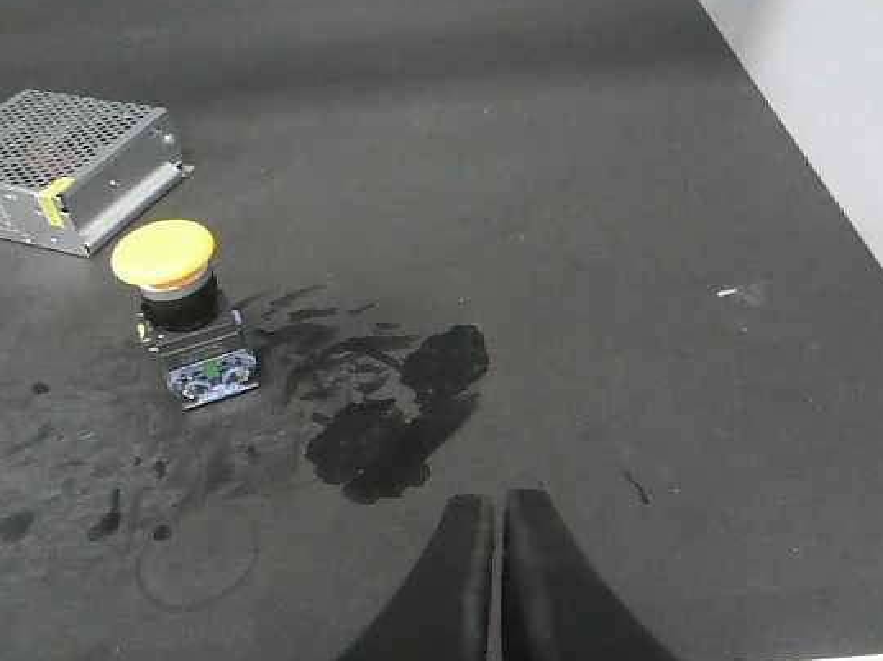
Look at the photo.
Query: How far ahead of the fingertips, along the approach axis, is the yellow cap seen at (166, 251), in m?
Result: About 0.21 m.
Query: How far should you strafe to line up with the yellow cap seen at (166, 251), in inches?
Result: 5 in to the left.
